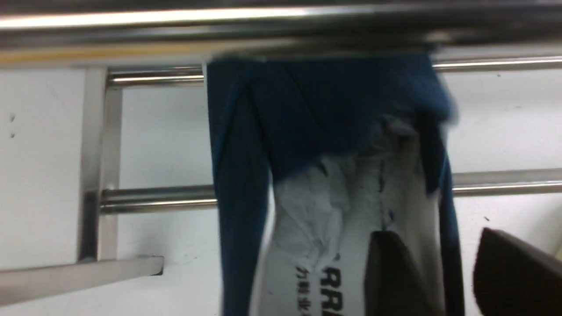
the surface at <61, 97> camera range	28 cm
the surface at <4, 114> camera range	27 cm
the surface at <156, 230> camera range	26 cm
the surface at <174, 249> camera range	25 cm
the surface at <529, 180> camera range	25 cm
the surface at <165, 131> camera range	27 cm
